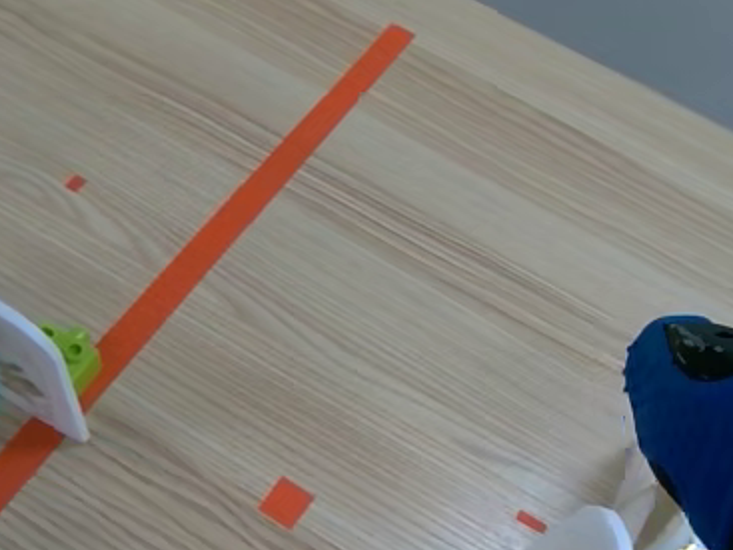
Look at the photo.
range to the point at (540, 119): 53.5 cm.
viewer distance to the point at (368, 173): 48.9 cm.
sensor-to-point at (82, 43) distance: 51.1 cm.
